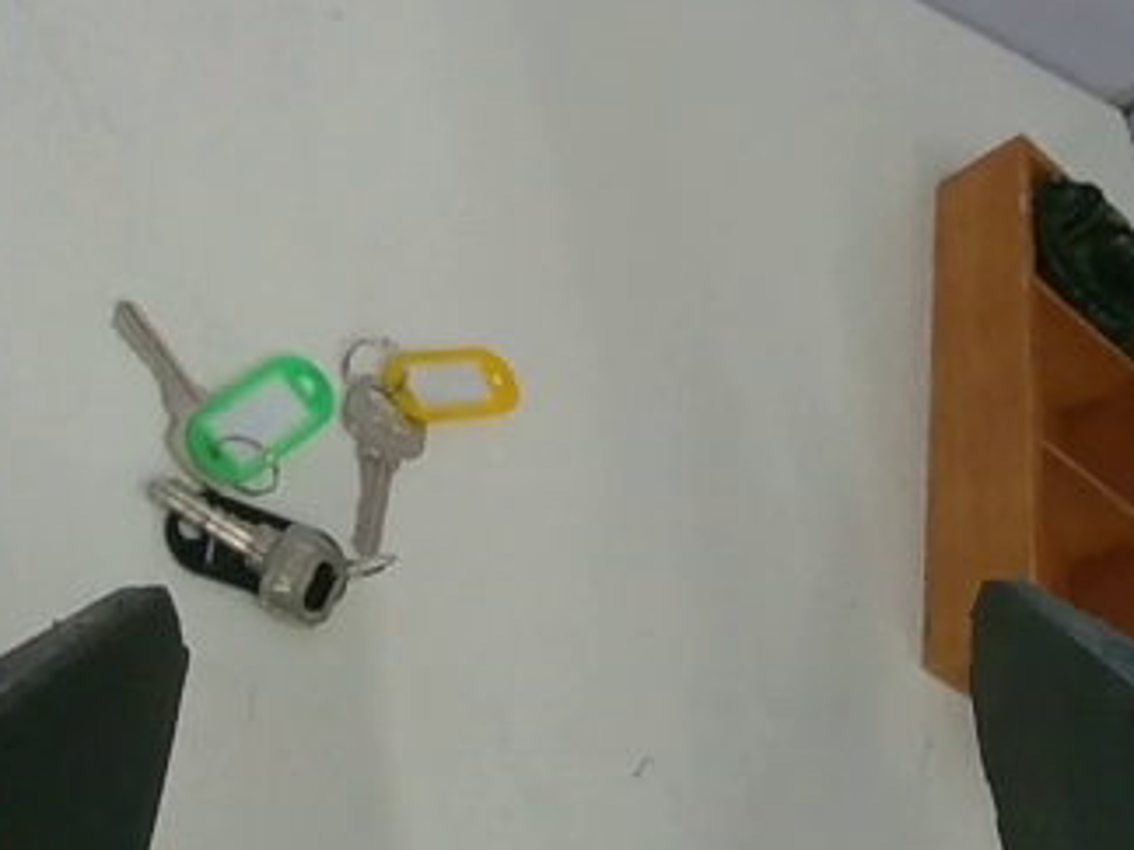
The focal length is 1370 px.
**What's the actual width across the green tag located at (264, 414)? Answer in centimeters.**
Roughly 2.4 cm.

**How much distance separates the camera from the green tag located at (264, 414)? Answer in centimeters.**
Roughly 35.2 cm.

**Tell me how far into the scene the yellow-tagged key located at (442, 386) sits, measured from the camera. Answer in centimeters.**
Roughly 39.6 cm.

